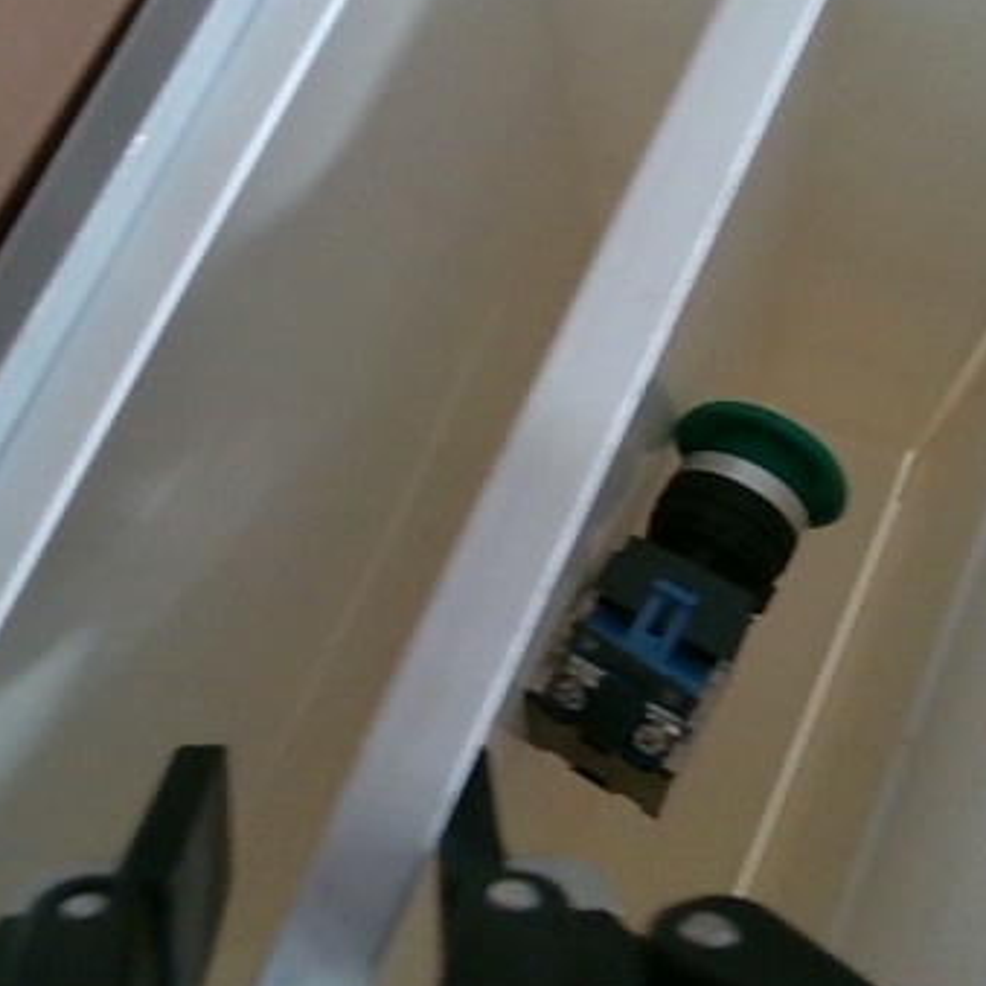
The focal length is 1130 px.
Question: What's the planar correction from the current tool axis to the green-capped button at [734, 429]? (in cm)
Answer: Right 8.0 centimetres / up 4.7 centimetres.

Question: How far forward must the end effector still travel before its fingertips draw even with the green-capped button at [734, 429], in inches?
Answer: 3.0 inches.

